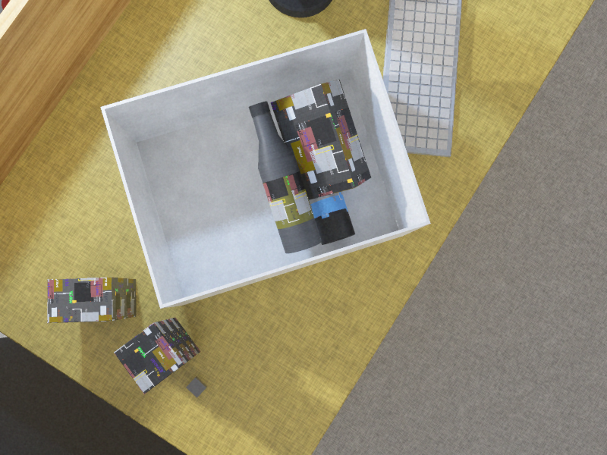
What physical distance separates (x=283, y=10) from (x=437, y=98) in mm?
314

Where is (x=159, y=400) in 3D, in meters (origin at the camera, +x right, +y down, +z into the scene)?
(-0.243, 0.292, 1.147)

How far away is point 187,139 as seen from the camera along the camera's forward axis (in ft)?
3.895

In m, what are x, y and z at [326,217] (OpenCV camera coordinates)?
(0.038, -0.017, 1.124)

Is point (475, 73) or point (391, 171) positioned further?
point (475, 73)

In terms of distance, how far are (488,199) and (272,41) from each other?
1144 mm

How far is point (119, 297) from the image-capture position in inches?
41.00

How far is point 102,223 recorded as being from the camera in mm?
1172

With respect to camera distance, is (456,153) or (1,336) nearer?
(456,153)

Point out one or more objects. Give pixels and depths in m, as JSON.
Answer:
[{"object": "bottle", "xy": [284, 185], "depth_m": 1.017}]

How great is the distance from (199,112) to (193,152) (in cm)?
8.7

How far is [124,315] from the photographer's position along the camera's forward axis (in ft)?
3.502

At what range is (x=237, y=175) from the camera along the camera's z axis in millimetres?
1184

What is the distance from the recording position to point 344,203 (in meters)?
1.140

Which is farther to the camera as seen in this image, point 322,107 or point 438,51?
point 438,51

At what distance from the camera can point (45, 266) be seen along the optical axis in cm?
116.1

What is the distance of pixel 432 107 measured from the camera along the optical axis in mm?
1196

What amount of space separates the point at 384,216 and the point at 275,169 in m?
0.261
